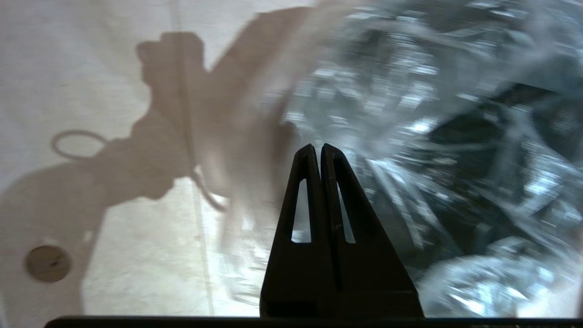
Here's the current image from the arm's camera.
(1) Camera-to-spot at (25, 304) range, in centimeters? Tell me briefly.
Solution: About 45.2 cm from the camera.
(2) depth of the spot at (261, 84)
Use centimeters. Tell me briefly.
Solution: 44.9 cm, roughly.
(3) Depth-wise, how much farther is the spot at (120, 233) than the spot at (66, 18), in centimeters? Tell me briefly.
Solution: 6.4 cm farther.
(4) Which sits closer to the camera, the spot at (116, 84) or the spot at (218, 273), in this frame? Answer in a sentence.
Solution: It looks like the spot at (116, 84) is nearer.
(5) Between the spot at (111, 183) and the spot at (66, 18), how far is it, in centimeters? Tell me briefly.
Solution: About 22.9 cm, straight-line.
